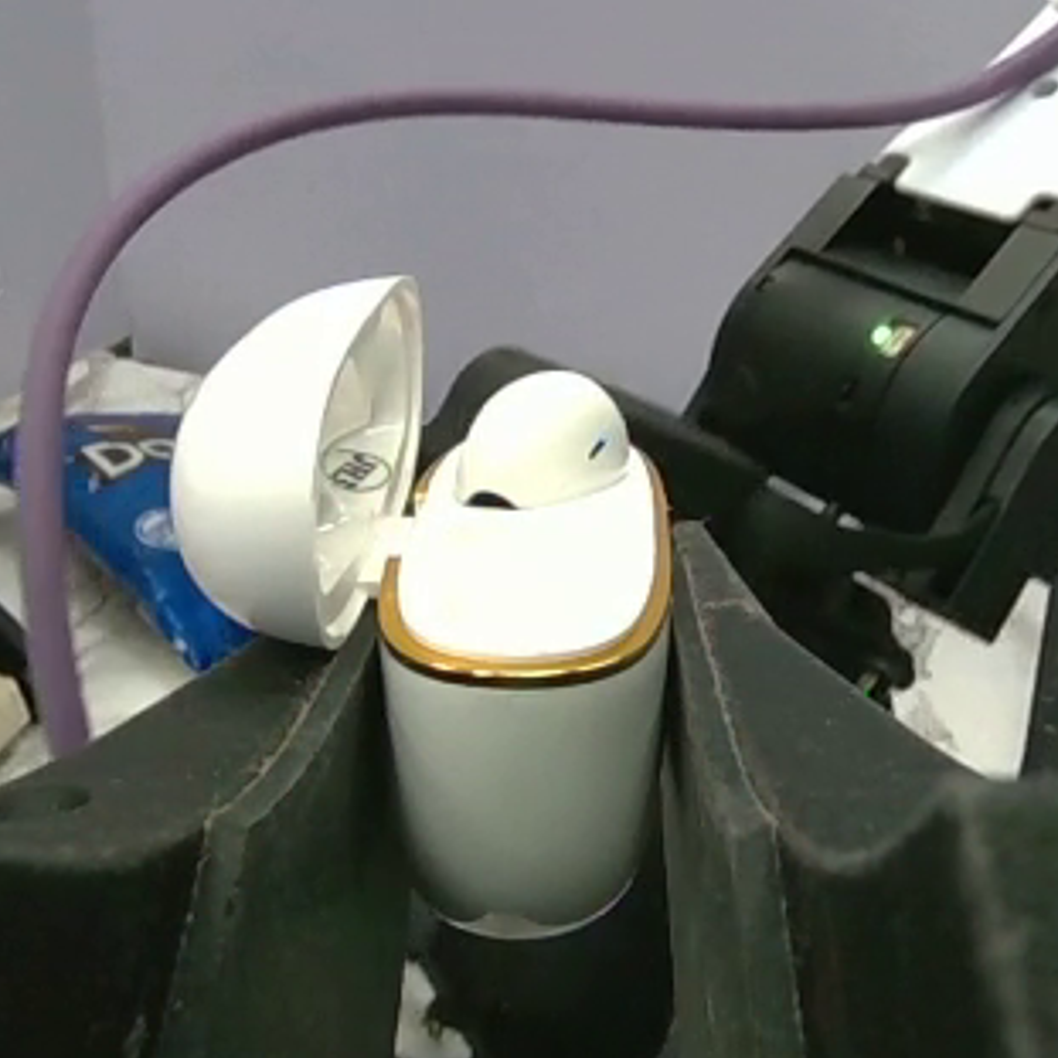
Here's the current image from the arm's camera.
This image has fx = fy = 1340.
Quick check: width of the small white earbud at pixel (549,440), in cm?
around 1.5 centimetres
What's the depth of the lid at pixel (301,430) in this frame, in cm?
around 9.6 centimetres
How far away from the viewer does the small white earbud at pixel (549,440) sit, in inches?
around 4.8 inches
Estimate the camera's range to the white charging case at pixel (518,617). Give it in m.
around 0.099 metres
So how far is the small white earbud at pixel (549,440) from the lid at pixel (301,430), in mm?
around 30 millimetres
